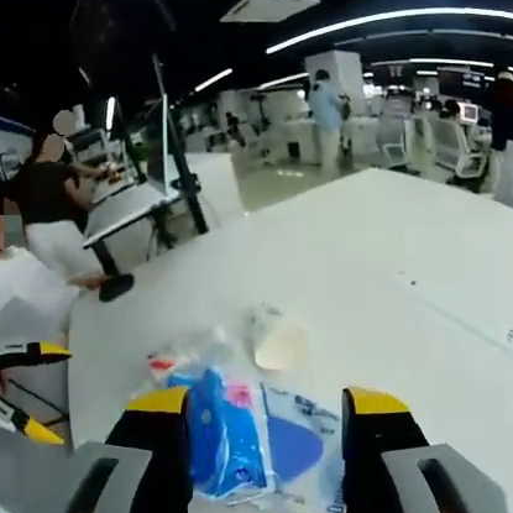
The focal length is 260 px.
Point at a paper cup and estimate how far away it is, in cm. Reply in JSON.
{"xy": [278, 336], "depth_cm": 30.0}
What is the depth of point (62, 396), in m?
0.335
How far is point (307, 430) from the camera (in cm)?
23.2
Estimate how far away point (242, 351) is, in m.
0.360
